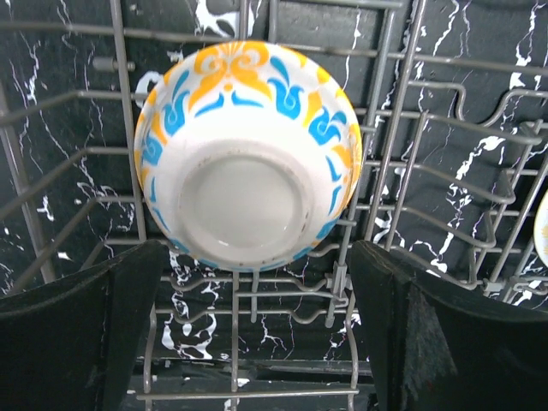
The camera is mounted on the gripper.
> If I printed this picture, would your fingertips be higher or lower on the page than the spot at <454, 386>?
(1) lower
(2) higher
2
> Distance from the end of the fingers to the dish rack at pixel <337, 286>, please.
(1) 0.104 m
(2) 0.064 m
1
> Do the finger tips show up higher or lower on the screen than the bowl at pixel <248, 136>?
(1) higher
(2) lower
2
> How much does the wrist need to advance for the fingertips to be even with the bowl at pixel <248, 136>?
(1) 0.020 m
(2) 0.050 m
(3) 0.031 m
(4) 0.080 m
1
